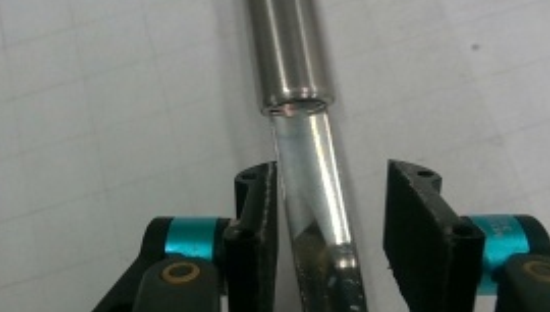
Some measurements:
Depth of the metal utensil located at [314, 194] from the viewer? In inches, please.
Around 3.8 in
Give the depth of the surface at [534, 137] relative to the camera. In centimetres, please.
Around 13.2 cm
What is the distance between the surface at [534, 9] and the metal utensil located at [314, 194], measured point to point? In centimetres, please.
Around 10.7 cm
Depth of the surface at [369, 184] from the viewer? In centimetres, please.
Around 13.1 cm
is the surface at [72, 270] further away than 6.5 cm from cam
Yep
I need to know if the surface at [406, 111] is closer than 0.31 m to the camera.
Yep
